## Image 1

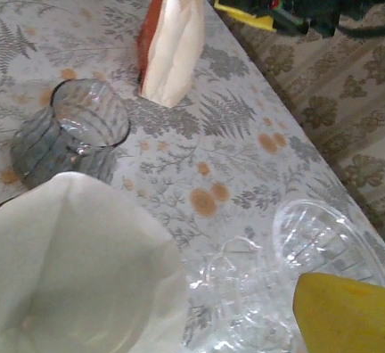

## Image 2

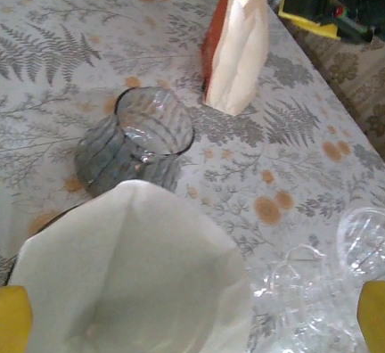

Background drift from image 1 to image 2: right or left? Right.
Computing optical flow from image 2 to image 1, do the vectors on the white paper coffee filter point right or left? Left.
